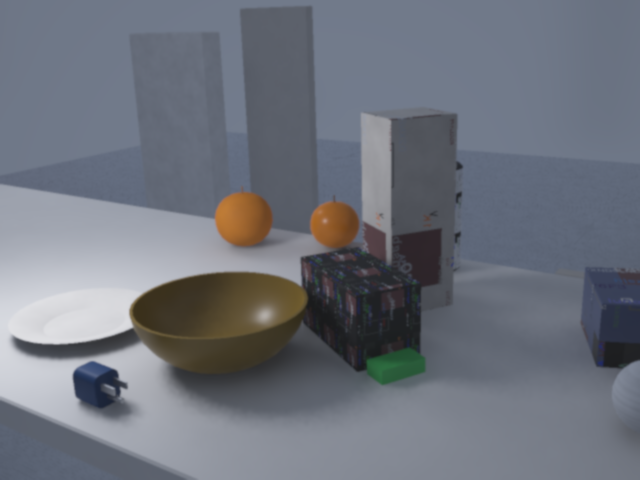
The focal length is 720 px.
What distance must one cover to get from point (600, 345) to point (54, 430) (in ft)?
1.551

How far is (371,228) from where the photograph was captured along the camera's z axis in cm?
77.9

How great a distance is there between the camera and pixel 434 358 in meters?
0.673

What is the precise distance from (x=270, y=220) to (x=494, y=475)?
0.573m

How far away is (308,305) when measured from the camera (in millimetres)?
736

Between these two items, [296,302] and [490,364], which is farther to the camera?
[296,302]

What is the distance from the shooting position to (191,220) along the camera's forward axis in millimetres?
1160

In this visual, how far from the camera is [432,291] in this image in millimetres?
778

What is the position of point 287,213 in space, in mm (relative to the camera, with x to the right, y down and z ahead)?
(-154, -126, 3434)

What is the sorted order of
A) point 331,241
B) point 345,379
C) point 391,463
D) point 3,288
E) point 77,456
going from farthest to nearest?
1. point 331,241
2. point 3,288
3. point 345,379
4. point 77,456
5. point 391,463

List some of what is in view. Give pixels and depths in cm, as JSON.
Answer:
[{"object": "box", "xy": [360, 305], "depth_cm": 63.3}, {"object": "bowl", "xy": [219, 316], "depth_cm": 74.3}]

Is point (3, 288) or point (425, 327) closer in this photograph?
point (425, 327)

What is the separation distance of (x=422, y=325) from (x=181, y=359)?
0.259 metres

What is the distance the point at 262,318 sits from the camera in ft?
2.404

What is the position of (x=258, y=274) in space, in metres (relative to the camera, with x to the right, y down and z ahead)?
(-0.063, 0.036, 0.745)

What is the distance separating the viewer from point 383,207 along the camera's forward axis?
746 mm

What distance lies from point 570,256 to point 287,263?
239.5 centimetres

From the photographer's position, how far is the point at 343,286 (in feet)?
2.137
